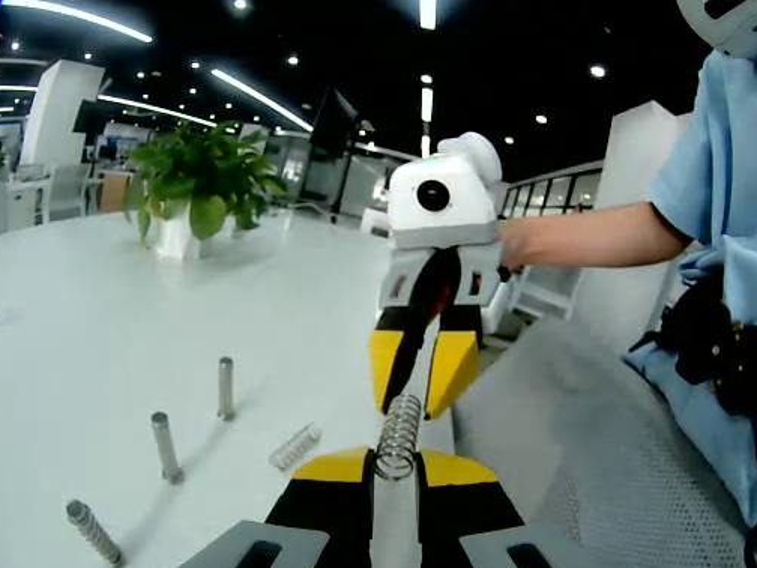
**Question:** What's the grasp width for the spring at 395,451?
**Answer:** Approx. 0.6 inches.

**Question:** Where along the depth axis is the potted plant at 199,176, counting from the camera?
**Answer:** Approx. 18.3 inches.

**Question:** From where the camera stands, is the spring at 395,451 or the bare grey metal pin at 171,472 closer?
**Answer:** The spring.

